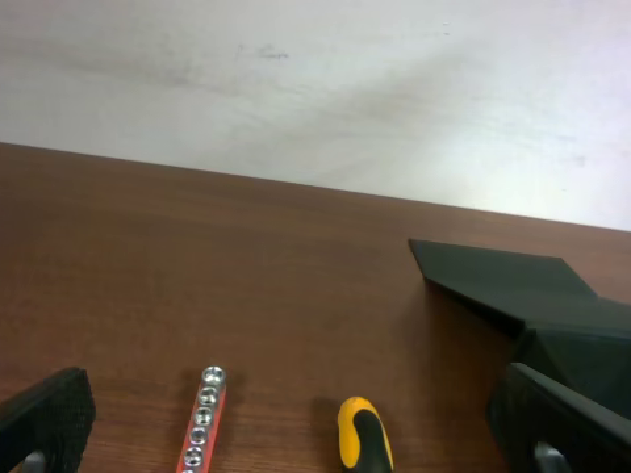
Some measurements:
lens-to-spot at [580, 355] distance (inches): 11.4
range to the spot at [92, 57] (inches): 21.0
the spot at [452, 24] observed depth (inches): 21.1
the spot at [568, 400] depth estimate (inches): 3.0
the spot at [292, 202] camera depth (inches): 22.5
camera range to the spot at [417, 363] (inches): 13.8
